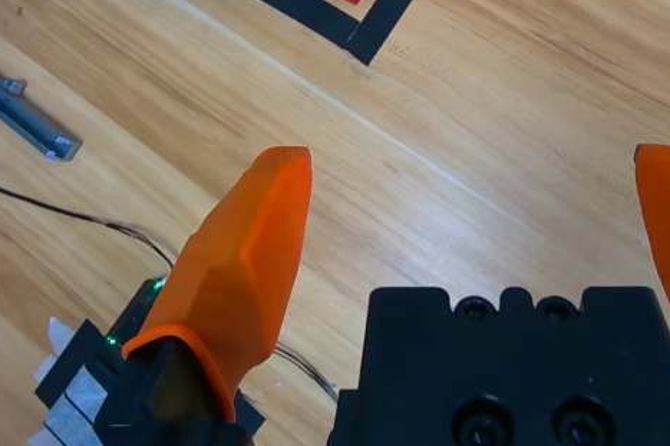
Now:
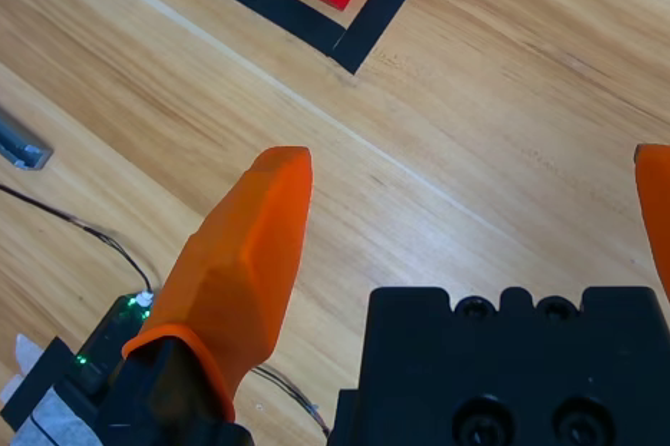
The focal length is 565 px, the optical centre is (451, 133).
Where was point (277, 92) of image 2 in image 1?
[294, 83]
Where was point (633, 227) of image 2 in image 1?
[640, 210]
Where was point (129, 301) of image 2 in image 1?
[155, 285]
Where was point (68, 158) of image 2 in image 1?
[96, 149]
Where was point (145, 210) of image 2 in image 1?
[169, 198]
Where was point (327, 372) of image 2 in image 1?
[345, 351]
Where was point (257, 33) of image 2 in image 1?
[274, 27]
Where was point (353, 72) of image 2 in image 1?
[367, 63]
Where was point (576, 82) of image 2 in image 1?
[582, 70]
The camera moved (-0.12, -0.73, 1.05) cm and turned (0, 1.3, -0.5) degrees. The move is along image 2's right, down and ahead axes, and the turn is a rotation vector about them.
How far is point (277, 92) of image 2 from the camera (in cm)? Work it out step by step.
Same point in image 1: (294, 83)
Lens distortion: small
Without the rotation = (294, 83) rotated by (0, -1.3, 0.5) degrees = (281, 81)
Shift in y = 81 - 92 = -11 px
Pixels from centre = 81 - 133 = -52 px
Depth = (focal length * move down - pixels from centre * move ahead) / shift = (565 * (-0.73) - (-52) * 1.05) / (-11) = (-412.45 - (-54.6)) / (-11) = -357.85 / (-11) = 32.5 cm
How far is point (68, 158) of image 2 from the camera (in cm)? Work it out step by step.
Same point in image 1: (96, 149)
Lens distortion: small
Without the rotation = (96, 149) rotated by (0, -1.3, 0.5) degrees = (78, 146)
Shift in y = 146 - 158 = -12 px
Pixels from centre = 146 - 133 = 13 px
Depth = (focal length * move down - pixels from centre * move ahead) / shift = (565 * (-0.73) - 13 * 1.05) / (-12) = (-412.45 - 13.65) / (-12) = -426.1 / (-12) = 35.5 cm
